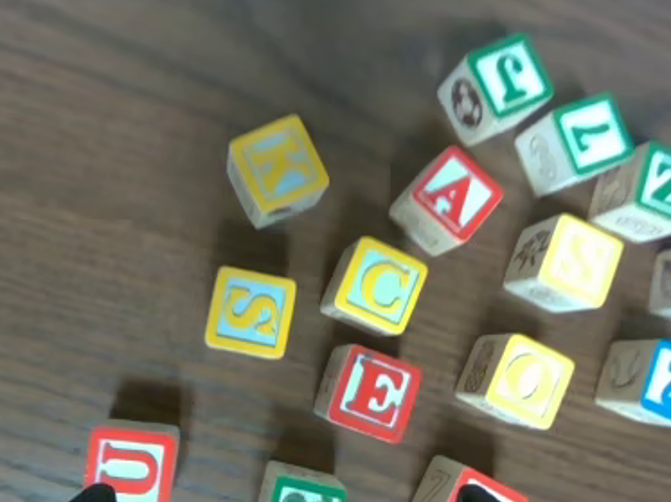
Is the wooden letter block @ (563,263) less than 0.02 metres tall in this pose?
No.
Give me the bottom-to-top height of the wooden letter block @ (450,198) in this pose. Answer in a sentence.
It's 0.030 metres tall.
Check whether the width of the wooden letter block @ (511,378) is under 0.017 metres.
No.
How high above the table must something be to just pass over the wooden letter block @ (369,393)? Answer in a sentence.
Its top is 0.030 metres up.
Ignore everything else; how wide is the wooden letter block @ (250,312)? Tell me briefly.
0.029 metres
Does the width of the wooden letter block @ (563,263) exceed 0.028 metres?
Yes.
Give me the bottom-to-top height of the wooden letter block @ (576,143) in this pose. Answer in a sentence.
It stands 0.030 metres high.
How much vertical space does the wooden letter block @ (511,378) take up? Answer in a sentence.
It's 0.030 metres tall.
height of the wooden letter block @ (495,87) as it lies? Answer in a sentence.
I'd say 0.030 metres.
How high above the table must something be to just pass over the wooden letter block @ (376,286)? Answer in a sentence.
Its top is 0.030 metres up.
